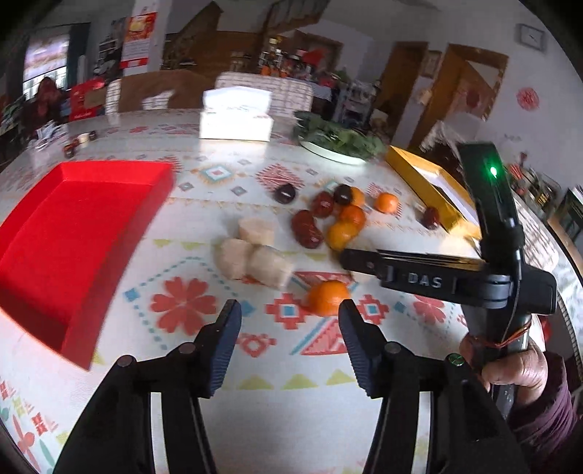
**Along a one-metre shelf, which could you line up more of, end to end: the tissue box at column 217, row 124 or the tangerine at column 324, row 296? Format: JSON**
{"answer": "the tangerine"}

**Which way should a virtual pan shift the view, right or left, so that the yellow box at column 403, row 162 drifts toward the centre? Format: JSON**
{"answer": "right"}

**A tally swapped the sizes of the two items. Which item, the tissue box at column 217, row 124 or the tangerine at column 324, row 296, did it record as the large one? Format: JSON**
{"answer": "the tangerine"}

